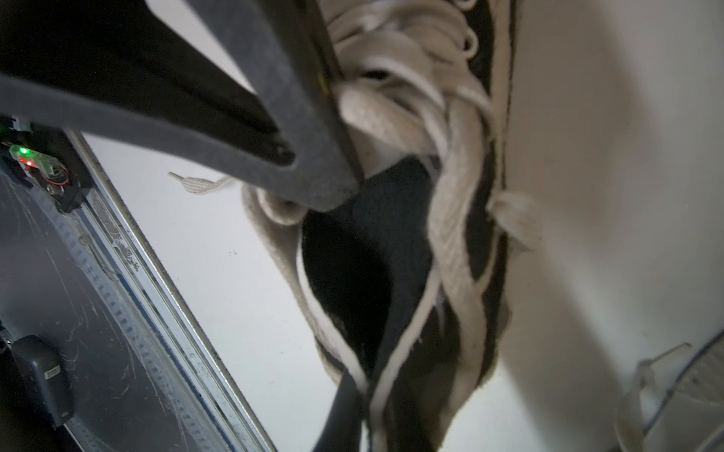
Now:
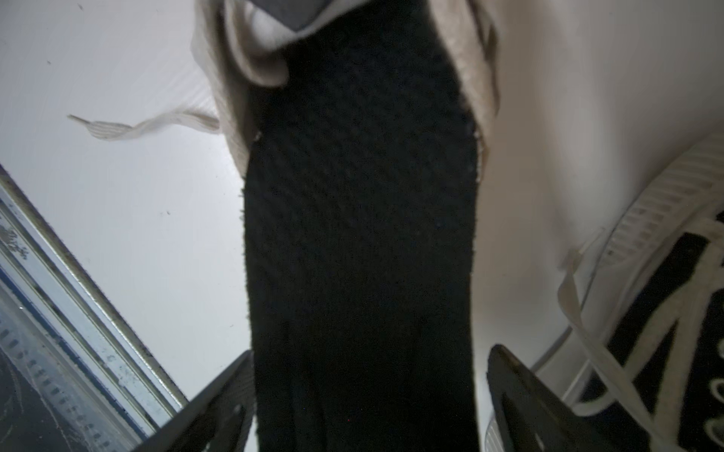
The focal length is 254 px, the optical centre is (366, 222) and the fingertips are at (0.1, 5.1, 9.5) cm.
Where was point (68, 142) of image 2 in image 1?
[167, 190]
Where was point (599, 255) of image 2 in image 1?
[680, 375]
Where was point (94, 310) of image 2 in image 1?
[181, 317]
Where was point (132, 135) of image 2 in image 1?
[213, 190]
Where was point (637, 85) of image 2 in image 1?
out of view
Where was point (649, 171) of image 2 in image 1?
out of view
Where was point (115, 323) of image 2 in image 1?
[195, 330]
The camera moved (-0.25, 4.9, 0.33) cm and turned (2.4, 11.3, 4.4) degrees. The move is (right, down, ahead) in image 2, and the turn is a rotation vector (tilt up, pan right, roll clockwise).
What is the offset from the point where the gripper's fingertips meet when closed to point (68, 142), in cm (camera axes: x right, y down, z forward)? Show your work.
In image 1: (167, 190)
Lens distortion: small
Corrected for the turn = (167, 190) rotated by (-2.4, -11.3, -4.4) degrees = (69, 216)
Shift in y = 216 − 142 = 74 px
Pixels from centre = 216 − 222 = -6 px
Depth = (focal length × move down − pixels from centre × move ahead) / shift = (254 × 4.9 − (-6) × 0.33) / 74 = (1244.6 − (-1.98)) / 74 = 1246.58 / 74 = 16.8 cm
Right of the camera ≈ -19.8 cm
Down from the camera ≈ -4.9 cm
From the fingertips = (right, down, depth) − fingertips = (-19.8, -4.9, 16.8) − (0.1, 5.1, 9.5) = (-19.9, -10.0, 7.3) cm
Would the fingertips close on that exact spot? no
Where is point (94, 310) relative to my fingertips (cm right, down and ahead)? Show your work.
In image 1: (181, 317)
Lens distortion: small
Corrected for the turn = (181, 317) rotated by (-2.4, -11.3, -4.4) degrees = (96, 368)
Shift in y = 368 − 310 = 58 px
Pixels from centre = 368 − 222 = 146 px
Depth = (focal length × move down − pixels from centre × move ahead) / shift = (254 × 4.9 − 146 × 0.33) / 58 = (1244.6 − 48.18) / 58 = 1196.42 / 58 = 20.6 cm
Right of the camera ≈ -22.2 cm
Down from the camera ≈ 6.7 cm
From the fingertips = (right, down, depth) − fingertips = (-22.2, 6.7, 20.6) − (0.1, 5.1, 9.5) = (-22.3, 1.6, 11.1) cm
Would the fingertips close on that exact spot? no
